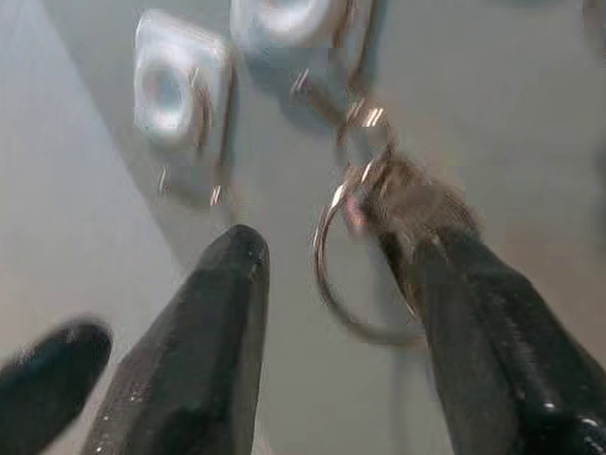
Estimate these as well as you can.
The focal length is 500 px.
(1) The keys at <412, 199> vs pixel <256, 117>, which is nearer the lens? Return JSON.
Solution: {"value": "keys at <412, 199>"}
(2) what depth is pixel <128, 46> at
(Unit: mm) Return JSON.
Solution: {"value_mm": 177}
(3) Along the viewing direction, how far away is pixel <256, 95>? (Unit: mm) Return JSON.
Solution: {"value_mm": 151}
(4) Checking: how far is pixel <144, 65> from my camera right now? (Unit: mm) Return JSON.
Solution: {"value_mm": 169}
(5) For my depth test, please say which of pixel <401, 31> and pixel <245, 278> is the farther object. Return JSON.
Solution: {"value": "pixel <401, 31>"}
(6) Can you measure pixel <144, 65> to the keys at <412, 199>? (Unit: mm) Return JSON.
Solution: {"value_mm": 106}
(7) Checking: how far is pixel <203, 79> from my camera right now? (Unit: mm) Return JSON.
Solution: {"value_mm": 157}
